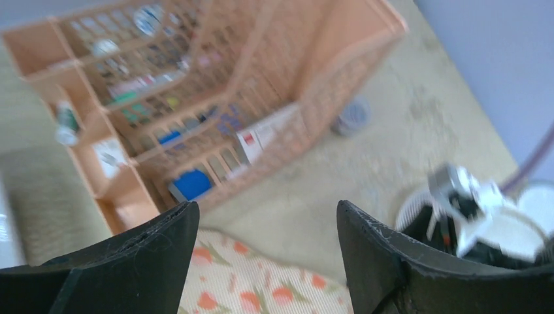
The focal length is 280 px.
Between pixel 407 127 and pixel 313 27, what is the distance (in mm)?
326

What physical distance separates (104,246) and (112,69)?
0.407m

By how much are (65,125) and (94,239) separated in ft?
0.507

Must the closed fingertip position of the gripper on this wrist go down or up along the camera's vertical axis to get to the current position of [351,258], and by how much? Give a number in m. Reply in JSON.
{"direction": "down", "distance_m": 0.018}

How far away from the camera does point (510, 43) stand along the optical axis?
55.6 centimetres

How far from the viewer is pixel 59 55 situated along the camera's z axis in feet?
1.392

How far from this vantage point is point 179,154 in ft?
1.309

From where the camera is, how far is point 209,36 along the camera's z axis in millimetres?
345

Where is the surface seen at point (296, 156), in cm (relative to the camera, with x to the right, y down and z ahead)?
(2.6, -0.7, 46.5)

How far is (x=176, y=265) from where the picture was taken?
4.56 inches

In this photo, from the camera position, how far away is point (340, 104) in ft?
1.112

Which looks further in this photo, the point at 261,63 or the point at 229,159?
the point at 229,159

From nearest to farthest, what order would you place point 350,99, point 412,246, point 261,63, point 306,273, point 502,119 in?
point 412,246
point 261,63
point 350,99
point 306,273
point 502,119

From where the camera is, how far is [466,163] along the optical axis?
0.545 metres

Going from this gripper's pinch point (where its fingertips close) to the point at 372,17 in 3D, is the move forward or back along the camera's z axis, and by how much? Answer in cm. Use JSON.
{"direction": "forward", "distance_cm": 11.2}

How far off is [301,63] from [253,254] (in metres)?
0.263

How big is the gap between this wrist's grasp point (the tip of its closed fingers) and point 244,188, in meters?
0.290

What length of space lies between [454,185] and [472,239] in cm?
7.2

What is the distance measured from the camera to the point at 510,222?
471 mm

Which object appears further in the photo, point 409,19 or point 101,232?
point 409,19

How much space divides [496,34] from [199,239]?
27.17 inches

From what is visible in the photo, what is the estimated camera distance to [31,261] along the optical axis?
352 mm

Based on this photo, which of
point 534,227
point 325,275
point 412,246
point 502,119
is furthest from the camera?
point 502,119

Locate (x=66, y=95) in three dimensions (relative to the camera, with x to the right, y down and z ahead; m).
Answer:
(-0.293, -0.088, 0.379)

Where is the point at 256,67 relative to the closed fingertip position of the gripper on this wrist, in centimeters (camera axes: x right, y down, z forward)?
(-2.0, -12.6, 16.4)

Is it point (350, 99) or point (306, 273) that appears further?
point (306, 273)

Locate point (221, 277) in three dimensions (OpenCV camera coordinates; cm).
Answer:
(-7.3, 14.5, 34.8)
